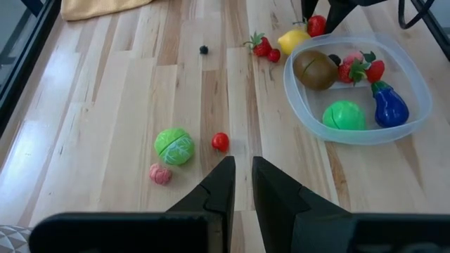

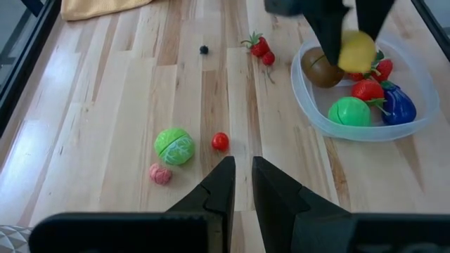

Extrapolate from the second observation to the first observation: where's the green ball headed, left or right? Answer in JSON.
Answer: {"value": "right"}
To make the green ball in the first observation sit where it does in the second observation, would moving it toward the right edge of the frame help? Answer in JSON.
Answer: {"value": "no"}
